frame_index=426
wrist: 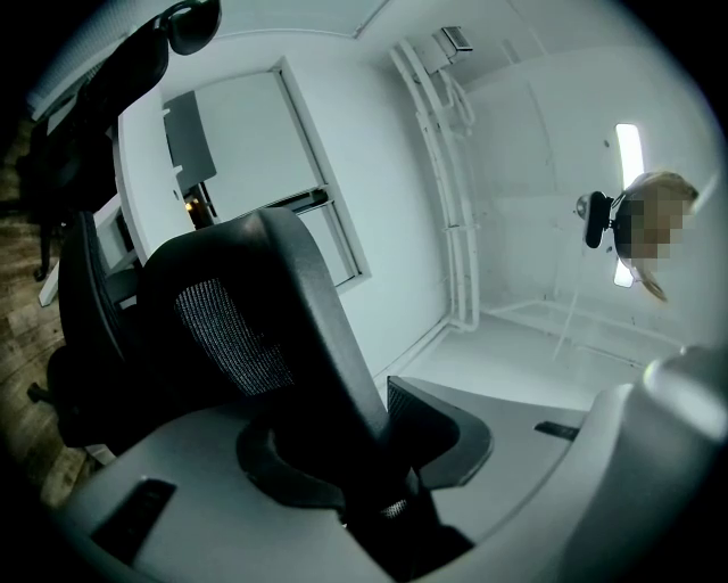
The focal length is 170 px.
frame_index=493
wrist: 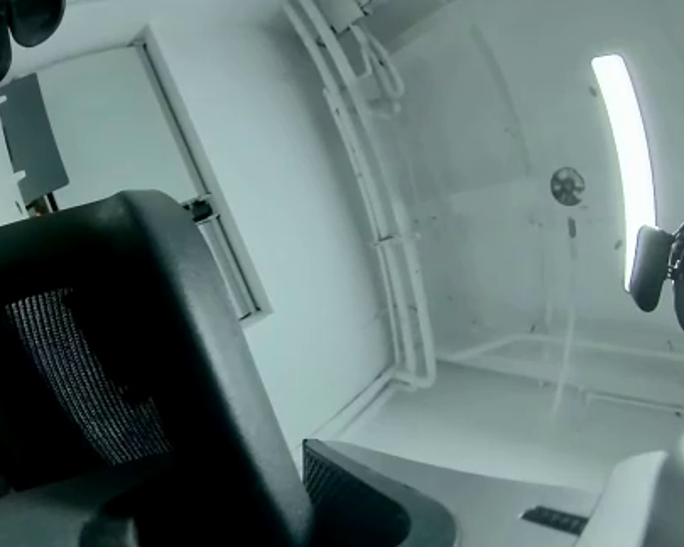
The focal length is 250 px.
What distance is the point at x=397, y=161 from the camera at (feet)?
The camera is separated from the point at x=397, y=161 by 7.2 feet.
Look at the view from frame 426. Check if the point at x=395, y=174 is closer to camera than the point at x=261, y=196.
no
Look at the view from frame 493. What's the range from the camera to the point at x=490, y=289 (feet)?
Along the camera's viewing axis, the point at x=490, y=289 is 7.8 feet out.
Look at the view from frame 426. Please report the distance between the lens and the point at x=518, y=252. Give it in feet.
The camera sees the point at x=518, y=252 at a depth of 5.6 feet.
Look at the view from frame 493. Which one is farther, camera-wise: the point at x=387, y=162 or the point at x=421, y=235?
Looking at the point at x=387, y=162 and the point at x=421, y=235, the one further back is the point at x=421, y=235.
